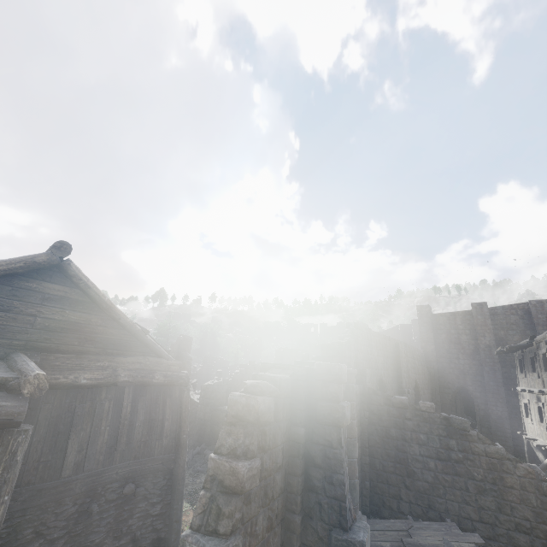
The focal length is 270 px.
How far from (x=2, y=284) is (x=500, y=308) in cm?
3435

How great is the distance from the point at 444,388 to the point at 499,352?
31.5 ft

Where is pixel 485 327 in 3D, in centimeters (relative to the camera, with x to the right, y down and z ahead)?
(2016, 517, 2606)

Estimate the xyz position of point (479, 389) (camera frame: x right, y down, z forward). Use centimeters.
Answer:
(1904, 1069, 2523)

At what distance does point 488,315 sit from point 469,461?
63.0ft

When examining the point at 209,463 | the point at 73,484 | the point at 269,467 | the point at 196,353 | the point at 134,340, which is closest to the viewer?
the point at 209,463

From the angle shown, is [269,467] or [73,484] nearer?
[269,467]

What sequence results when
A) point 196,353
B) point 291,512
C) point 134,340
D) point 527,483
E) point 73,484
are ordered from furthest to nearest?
point 196,353 → point 527,483 → point 134,340 → point 73,484 → point 291,512

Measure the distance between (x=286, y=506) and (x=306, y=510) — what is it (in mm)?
462

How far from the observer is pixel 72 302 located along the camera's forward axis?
24.7ft

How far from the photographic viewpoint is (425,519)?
11797 millimetres

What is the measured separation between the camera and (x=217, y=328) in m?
65.0

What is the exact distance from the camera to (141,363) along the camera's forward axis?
343 inches

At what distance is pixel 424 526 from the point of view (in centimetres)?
1012

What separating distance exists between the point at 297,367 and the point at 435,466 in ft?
34.6

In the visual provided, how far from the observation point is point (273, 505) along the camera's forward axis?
548cm

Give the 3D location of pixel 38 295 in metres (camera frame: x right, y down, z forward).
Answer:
(-6.01, 0.56, 7.01)

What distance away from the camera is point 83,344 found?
7.67 m

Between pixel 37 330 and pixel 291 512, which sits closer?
pixel 291 512

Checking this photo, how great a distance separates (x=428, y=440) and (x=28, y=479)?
14.6 m

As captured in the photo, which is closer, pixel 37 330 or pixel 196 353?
pixel 37 330

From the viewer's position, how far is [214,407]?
18703 millimetres

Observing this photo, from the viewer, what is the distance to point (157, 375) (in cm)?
893
